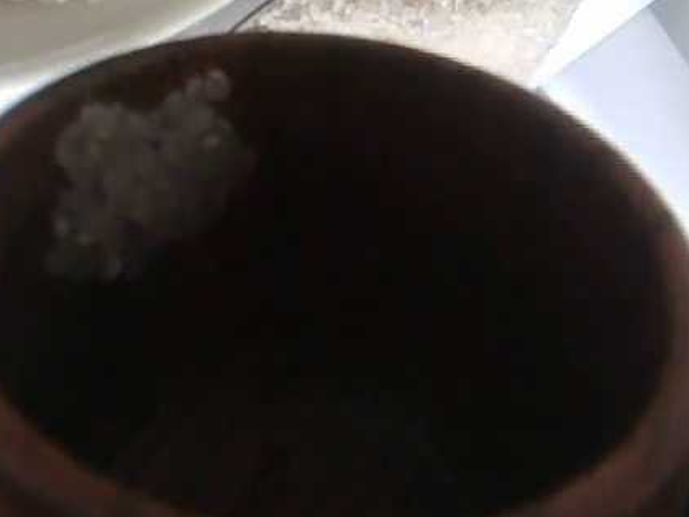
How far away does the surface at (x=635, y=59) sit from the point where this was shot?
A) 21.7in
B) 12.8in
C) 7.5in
A
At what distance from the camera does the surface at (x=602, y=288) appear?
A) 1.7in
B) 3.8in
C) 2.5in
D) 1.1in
B
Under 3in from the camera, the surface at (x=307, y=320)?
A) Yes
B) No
B
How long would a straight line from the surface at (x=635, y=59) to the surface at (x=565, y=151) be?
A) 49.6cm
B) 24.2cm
A
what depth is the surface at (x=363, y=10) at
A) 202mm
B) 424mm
A
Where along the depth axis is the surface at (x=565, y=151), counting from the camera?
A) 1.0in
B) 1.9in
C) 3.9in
C
